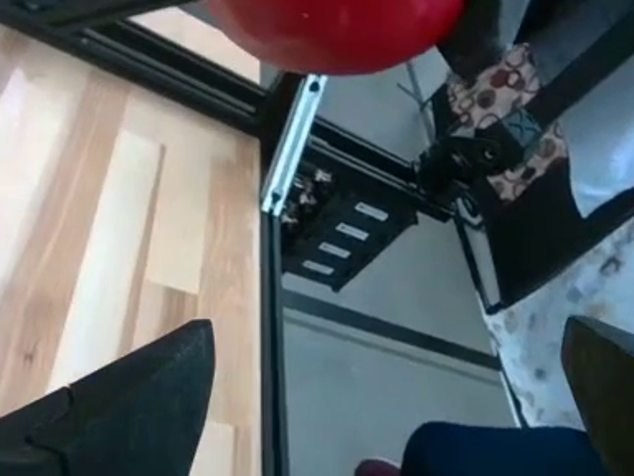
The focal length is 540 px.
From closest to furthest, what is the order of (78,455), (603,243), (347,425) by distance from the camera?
(78,455) < (347,425) < (603,243)

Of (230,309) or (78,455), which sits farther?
(230,309)

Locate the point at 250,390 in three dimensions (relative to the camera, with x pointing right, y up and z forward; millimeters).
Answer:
(-48, -112, 391)

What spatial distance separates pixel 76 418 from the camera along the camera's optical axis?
67 millimetres

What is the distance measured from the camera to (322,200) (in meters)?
0.673

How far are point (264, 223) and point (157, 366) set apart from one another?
435 mm

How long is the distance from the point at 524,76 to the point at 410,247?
1.031m

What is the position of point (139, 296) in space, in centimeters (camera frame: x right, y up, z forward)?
(-12.7, -4.2, 39.1)

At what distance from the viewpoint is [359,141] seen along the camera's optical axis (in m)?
0.675

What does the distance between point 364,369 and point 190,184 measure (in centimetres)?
127.4

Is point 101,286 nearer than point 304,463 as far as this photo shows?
Yes

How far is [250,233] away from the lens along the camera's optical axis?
49.6cm

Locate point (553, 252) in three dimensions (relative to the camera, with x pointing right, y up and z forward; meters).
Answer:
(0.961, -0.057, 2.119)

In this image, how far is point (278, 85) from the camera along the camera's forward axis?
562mm

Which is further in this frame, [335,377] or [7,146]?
[335,377]

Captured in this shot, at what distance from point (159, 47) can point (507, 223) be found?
216.1 centimetres

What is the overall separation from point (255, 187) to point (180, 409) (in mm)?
461

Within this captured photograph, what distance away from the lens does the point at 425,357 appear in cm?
184.8

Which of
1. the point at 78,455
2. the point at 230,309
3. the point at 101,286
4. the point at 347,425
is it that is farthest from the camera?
the point at 347,425

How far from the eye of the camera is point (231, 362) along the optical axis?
0.399m

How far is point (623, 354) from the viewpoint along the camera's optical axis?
0.273 ft

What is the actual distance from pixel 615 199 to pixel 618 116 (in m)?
0.347

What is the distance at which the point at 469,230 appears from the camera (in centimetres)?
266.6
